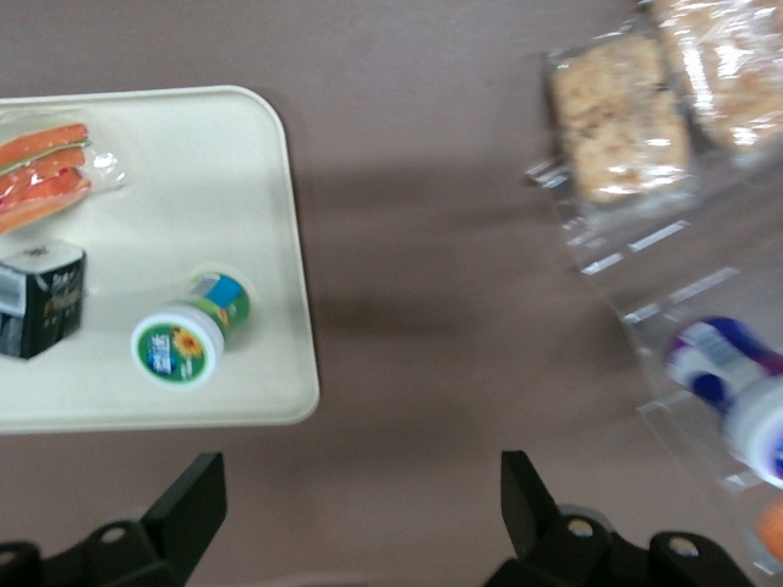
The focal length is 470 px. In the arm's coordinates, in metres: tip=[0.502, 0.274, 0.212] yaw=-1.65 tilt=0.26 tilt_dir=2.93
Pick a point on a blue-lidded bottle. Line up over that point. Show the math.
Blue-lidded bottle: pixel (735, 398)
Going straight down, the gripper lands at: (394, 256)
Error right in the image ≈ 0.170 m
Error up in the image ≈ -0.027 m
Image right, in the arm's axes = (cos(yaw), sin(yaw)) = (cos(-1.65), sin(-1.65)) = (-0.079, -0.997)
Image up, in the arm's axes = (-sin(yaw), cos(yaw)) = (0.997, -0.079)
Move = error right * image right + error up * image up = 0.170 * (-0.079, -0.997) + (-0.027) * (0.997, -0.079) = (-0.040, -0.167) m
Goal = tip + move = (0.502, 0.274) + (-0.040, -0.167) = (0.462, 0.107) m
Length of the move = sqrt((-0.040)^2 + (-0.167)^2) = 0.172 m
Already lined up (within 0.02 m)? 0.172 >= 0.02, so no
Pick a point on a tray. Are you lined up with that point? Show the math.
Tray: pixel (291, 232)
Going straight down, the gripper lands at: (394, 256)
Error right in the image ≈ -0.076 m
Error up in the image ≈ 0.020 m
Image right, in the arm's axes = (cos(yaw), sin(yaw)) = (cos(-1.65), sin(-1.65)) = (-0.079, -0.997)
Image up, in the arm's axes = (-sin(yaw), cos(yaw)) = (0.997, -0.079)
Move = error right * image right + error up * image up = -0.076 * (-0.079, -0.997) + 0.020 * (0.997, -0.079) = (0.026, 0.074) m
Goal = tip + move = (0.502, 0.274) + (0.026, 0.074) = (0.528, 0.348) m
Length of the move = sqrt(0.026^2 + 0.074^2) = 0.078 m
Lined up (within 0.02 m)? 0.078 >= 0.02, so no
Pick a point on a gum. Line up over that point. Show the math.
Gum: pixel (184, 340)
Going straight down, the gripper lands at: (394, 256)
Error right in the image ≈ -0.129 m
Error up in the image ≈ -0.027 m
Image right, in the arm's axes = (cos(yaw), sin(yaw)) = (cos(-1.65), sin(-1.65)) = (-0.079, -0.997)
Image up, in the arm's axes = (-sin(yaw), cos(yaw)) = (0.997, -0.079)
Move = error right * image right + error up * image up = -0.129 * (-0.079, -0.997) + (-0.027) * (0.997, -0.079) = (-0.017, 0.131) m
Goal = tip + move = (0.502, 0.274) + (-0.017, 0.131) = (0.485, 0.405) m
Length of the move = sqrt((-0.017)^2 + 0.131^2) = 0.132 m
Already lined up (within 0.02 m)? 0.132 >= 0.02, so no
